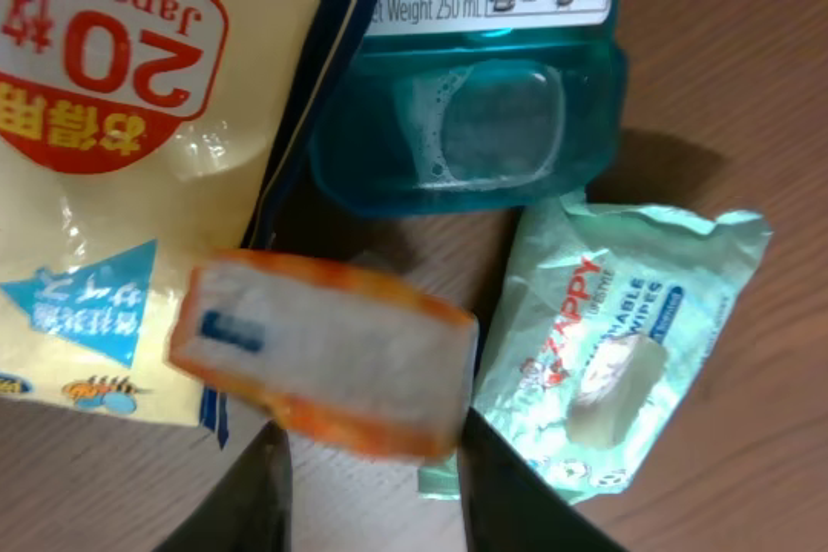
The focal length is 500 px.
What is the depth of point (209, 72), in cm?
8.2
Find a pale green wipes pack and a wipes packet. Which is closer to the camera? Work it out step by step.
Pale green wipes pack: pixel (627, 275), depth ≈ 14.2 cm
Wipes packet: pixel (92, 123), depth ≈ 8.1 cm
Depths: 8.1 < 14.2
Answer: wipes packet
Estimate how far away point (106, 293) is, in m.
0.098
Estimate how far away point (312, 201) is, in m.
0.146
